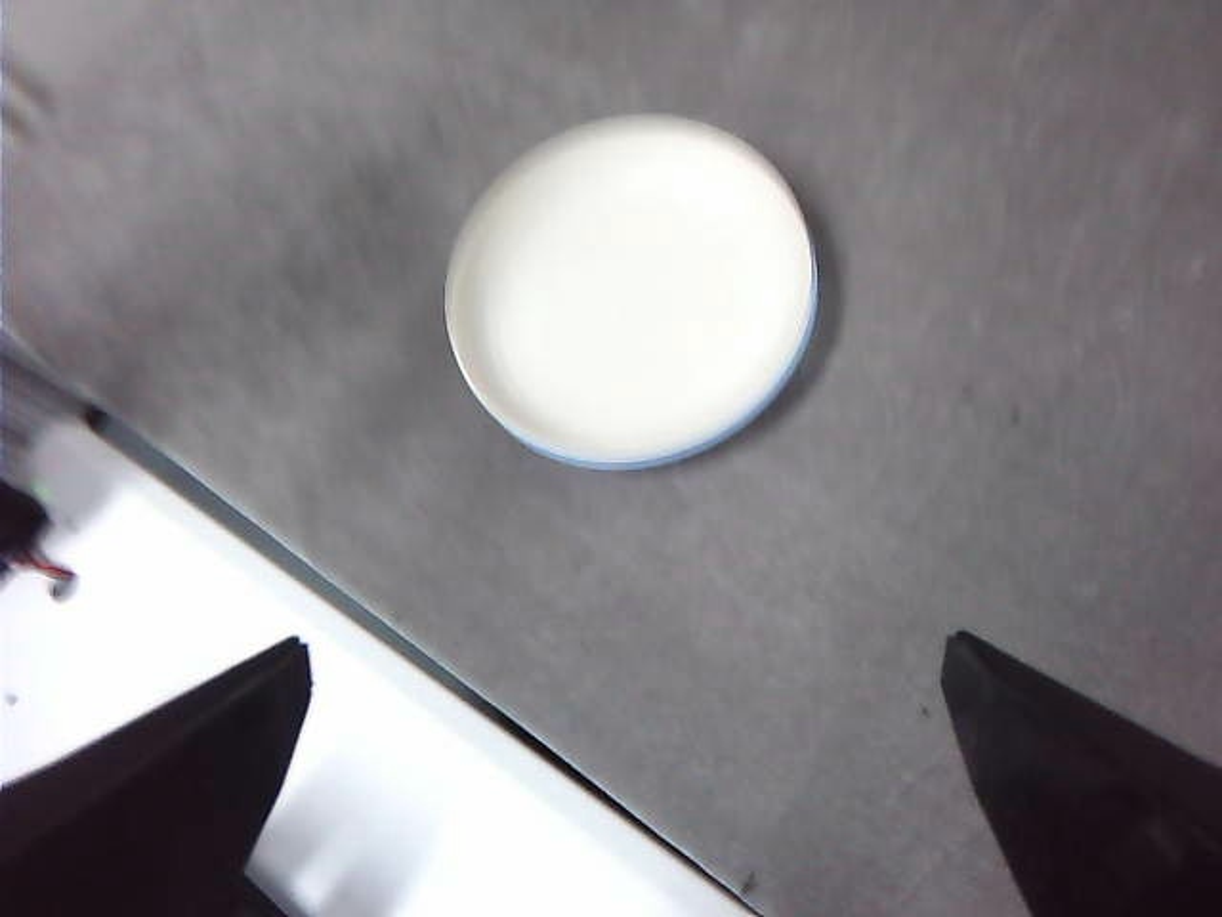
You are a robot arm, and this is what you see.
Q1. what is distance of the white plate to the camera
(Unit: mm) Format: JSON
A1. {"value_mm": 495}

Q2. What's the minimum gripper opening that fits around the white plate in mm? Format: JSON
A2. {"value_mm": 212}

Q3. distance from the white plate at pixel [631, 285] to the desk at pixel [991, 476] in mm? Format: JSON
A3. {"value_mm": 219}

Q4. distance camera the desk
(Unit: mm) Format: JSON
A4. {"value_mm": 411}

